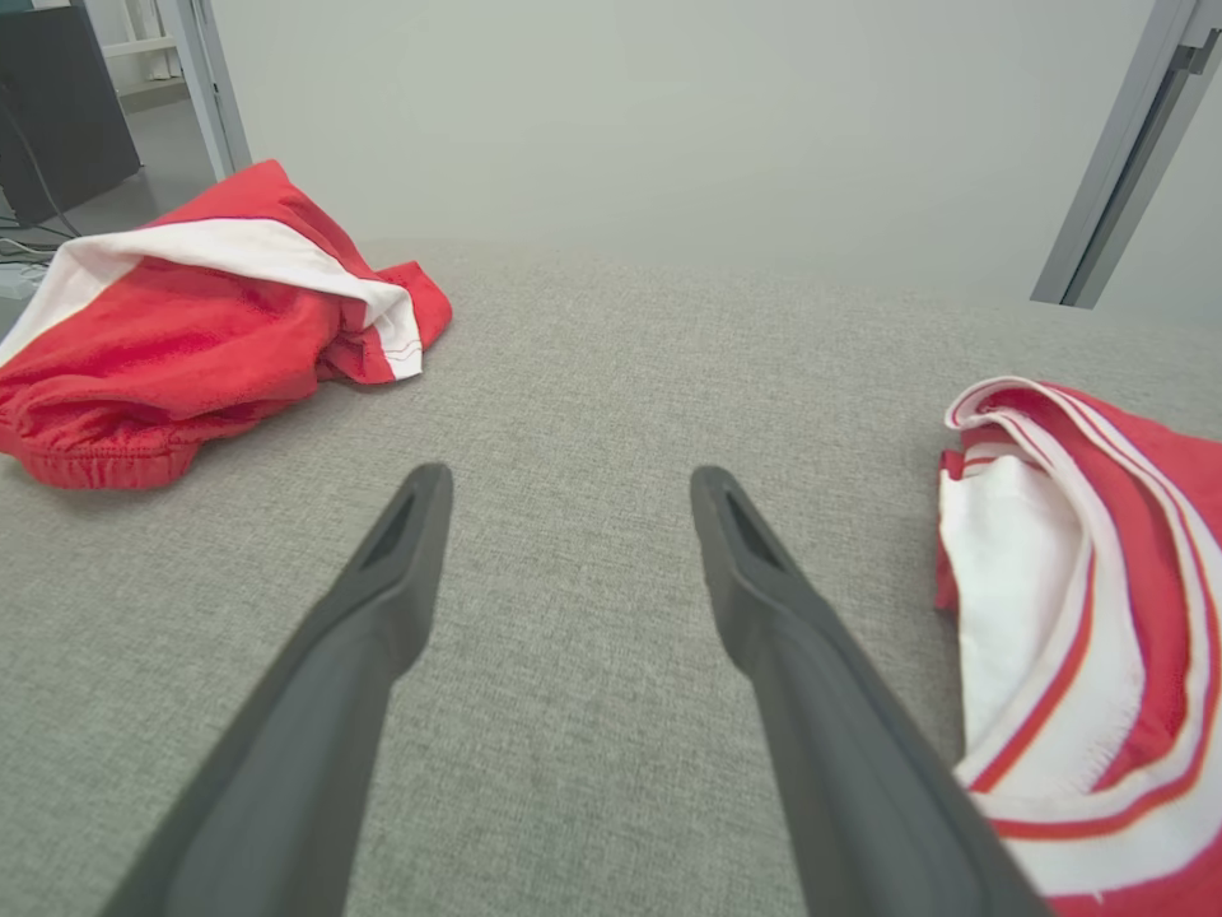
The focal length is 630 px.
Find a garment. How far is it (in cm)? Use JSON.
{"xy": [199, 313], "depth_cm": 26.1}
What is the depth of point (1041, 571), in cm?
16.3
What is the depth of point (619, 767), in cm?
15.9
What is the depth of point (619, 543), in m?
0.212
